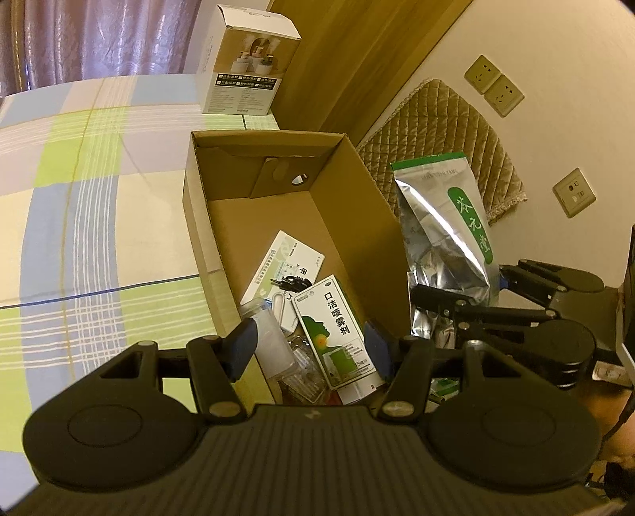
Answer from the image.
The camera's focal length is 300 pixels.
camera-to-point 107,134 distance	0.361 m.
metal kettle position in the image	Not in the image.
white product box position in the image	250,68
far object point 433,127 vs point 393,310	Point 433,127.
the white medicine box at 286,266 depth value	0.365 m.
